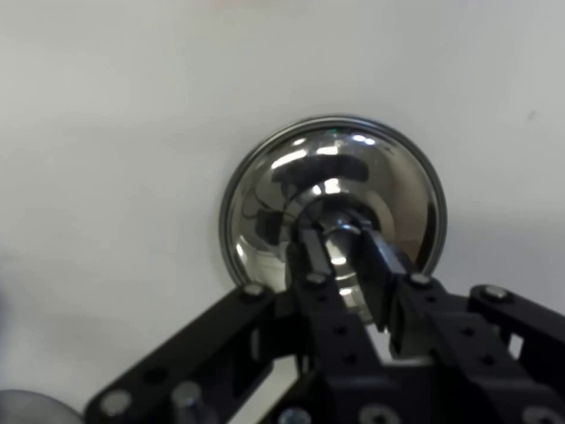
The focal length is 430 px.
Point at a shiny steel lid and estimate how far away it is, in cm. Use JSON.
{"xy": [338, 158], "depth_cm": 17.4}
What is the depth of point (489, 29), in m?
0.168
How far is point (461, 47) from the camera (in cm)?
17.0
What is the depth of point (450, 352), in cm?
9.2
